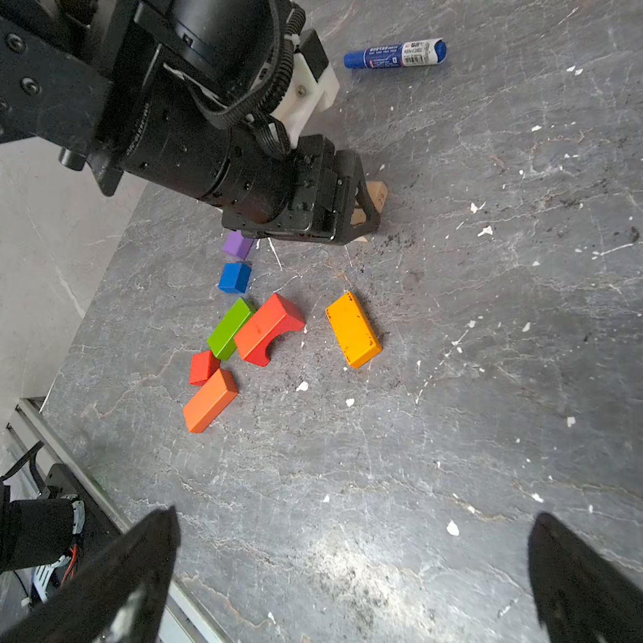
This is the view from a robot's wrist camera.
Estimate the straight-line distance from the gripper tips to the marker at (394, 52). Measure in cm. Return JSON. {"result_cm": 42.8}
